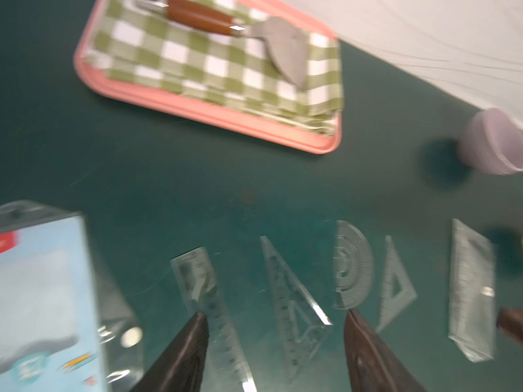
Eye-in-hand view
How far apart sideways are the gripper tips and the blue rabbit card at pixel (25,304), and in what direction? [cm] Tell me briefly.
Roughly 19.1 centimetres left.

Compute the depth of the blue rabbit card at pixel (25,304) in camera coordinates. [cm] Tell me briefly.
The blue rabbit card at pixel (25,304) sits about 17.5 centimetres away.

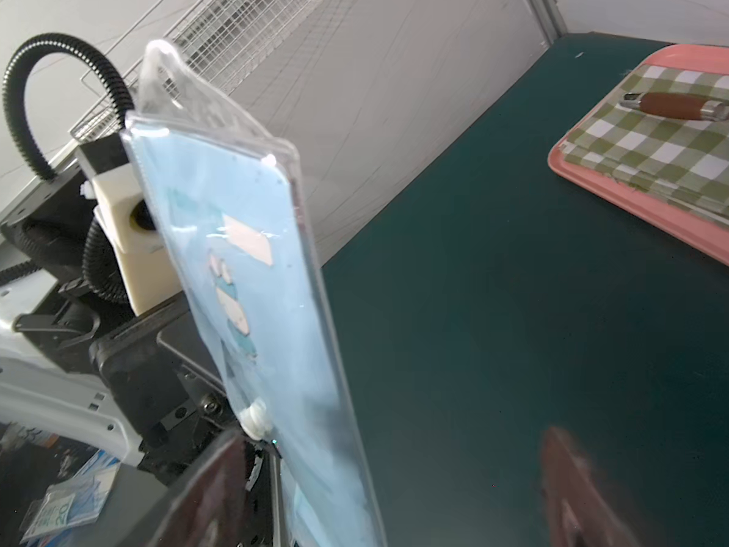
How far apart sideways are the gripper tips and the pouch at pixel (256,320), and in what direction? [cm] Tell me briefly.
Roughly 3.6 centimetres left.

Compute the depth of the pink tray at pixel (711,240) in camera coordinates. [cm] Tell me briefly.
The pink tray at pixel (711,240) sits about 37.3 centimetres away.

